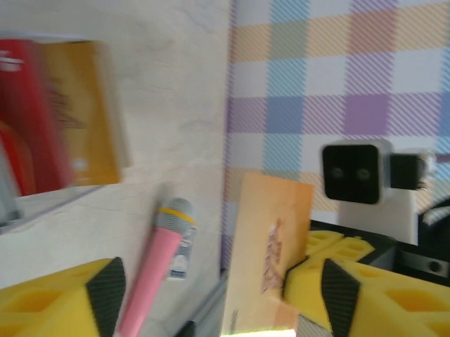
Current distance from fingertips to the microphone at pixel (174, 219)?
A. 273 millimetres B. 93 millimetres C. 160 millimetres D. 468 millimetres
A.
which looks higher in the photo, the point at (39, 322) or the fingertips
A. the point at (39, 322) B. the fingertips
B.
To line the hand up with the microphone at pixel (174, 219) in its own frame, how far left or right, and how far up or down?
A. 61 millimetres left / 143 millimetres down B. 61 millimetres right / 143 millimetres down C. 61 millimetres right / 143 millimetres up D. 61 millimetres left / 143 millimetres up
A.
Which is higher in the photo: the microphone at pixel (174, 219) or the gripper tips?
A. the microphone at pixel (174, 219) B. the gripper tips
A.
